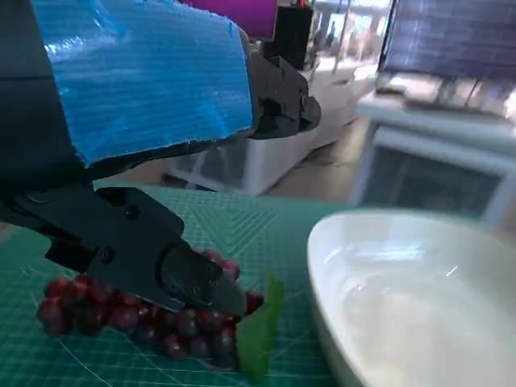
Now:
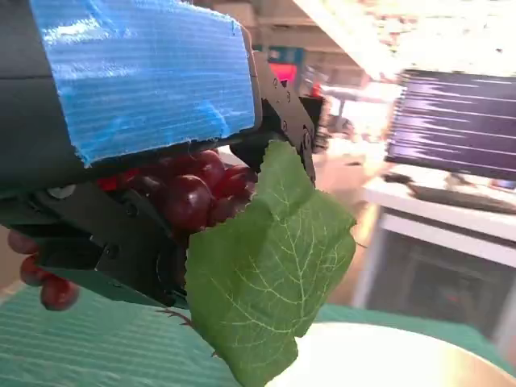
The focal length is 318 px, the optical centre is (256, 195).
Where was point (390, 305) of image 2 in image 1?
hidden
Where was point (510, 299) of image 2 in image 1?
[490, 202]
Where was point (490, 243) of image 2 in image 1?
[478, 149]
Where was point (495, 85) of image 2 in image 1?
out of view
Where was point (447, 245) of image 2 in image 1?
[436, 155]
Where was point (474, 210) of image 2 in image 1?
[464, 119]
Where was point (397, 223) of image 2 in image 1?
[389, 138]
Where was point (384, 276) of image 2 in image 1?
[375, 191]
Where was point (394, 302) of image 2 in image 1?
hidden
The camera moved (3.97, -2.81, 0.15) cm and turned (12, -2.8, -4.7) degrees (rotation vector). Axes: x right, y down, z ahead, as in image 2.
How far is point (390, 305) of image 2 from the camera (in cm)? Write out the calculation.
In image 1: hidden, so can't triangulate
Depth ≈ 155.8 cm
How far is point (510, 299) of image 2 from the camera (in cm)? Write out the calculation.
In image 1: (490, 202)
Lens distortion: small
Corrected for the turn = (490, 202) rotated by (-12, 2.8, 4.7) degrees = (519, 293)
Shift in x = 519 - 510 = 9 px, too small to triangulate
Depth ≈ 125.6 cm
